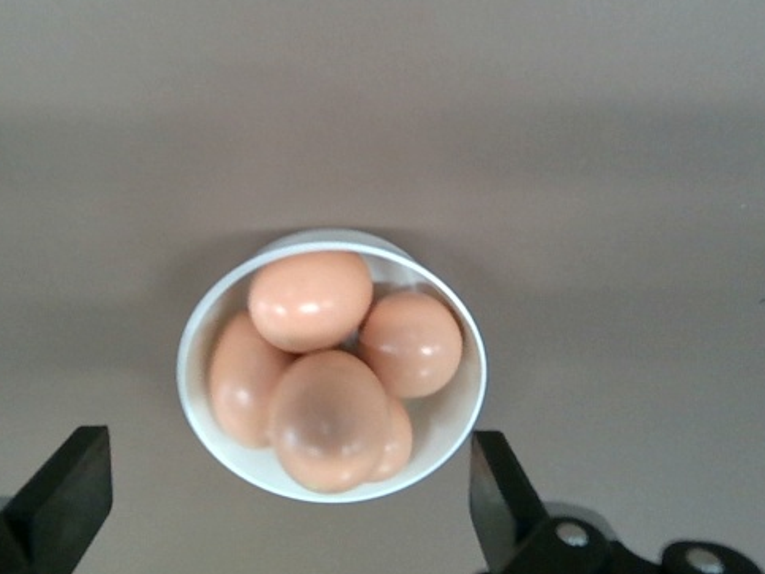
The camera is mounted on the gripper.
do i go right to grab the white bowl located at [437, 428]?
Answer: yes
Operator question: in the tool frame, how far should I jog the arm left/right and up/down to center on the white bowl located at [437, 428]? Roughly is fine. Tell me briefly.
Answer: Move 5 centimetres to the right and 4 centimetres down.
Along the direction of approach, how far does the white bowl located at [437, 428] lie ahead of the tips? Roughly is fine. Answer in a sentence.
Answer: In the pointing direction, the distance still to close between the jaws and the white bowl located at [437, 428] is 8 centimetres.
